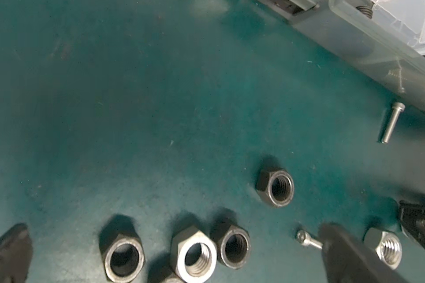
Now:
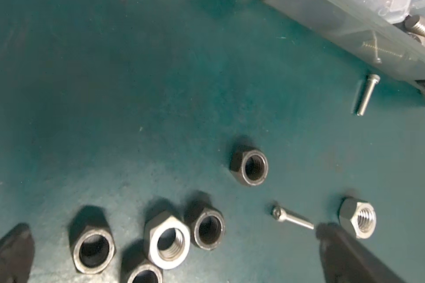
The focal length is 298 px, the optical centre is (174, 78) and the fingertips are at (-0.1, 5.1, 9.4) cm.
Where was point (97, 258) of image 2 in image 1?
[126, 268]
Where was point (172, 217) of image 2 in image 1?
[199, 232]
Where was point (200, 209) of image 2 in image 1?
[227, 226]
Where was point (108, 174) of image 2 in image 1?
[139, 185]
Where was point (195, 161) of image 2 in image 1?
[222, 178]
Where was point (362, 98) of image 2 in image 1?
[387, 126]
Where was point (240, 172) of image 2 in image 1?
[266, 192]
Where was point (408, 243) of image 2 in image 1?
out of view
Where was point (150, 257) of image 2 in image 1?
[178, 271]
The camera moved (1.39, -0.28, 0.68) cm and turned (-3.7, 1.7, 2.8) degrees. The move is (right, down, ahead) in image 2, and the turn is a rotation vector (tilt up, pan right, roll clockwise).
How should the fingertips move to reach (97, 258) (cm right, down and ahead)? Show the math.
In image 1: (126, 268)
Lens distortion: small
With the camera's turn undone = (126, 268) rotated by (3.7, -1.7, -2.8) degrees = (127, 245)
Shift in x = 127 - 97 = 30 px
Pixels from centre = 127 - 174 = -47 px
Depth = (focal length × move right - pixels from centre × move ahead) / shift = (298 × 1.39 - (-47) × 0.68) / 30 = (414.22 - (-31.96)) / 30 = 446.18 / 30 = 14.9 cm
Right of the camera ≈ -3.9 cm
Down from the camera ≈ 8.5 cm
Offset = (right, down, depth) - fingertips = (-3.9, 8.5, 14.9) - (-0.1, 5.1, 9.4) = (-3.8, 3.4, 5.5) cm
Between the fingers? no
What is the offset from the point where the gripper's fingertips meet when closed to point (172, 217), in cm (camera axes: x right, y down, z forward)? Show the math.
In image 1: (199, 232)
Lens distortion: small
With the camera's turn undone = (199, 232) rotated by (3.7, -1.7, -2.8) degrees = (196, 207)
Shift in x = 196 - 172 = 24 px
Pixels from centre = 196 - 174 = 22 px
Depth = (focal length × move right - pixels from centre × move ahead) / shift = (298 × 1.39 - 22 × 0.68) / 24 = (414.22 - 14.96) / 24 = 399.26 / 24 = 16.6 cm
Right of the camera ≈ -0.1 cm
Down from the camera ≈ 7.3 cm
Offset = (right, down, depth) - fingertips = (-0.1, 7.3, 16.6) - (-0.1, 5.1, 9.4) = (0.0, 2.2, 7.2) cm
Between the fingers? no
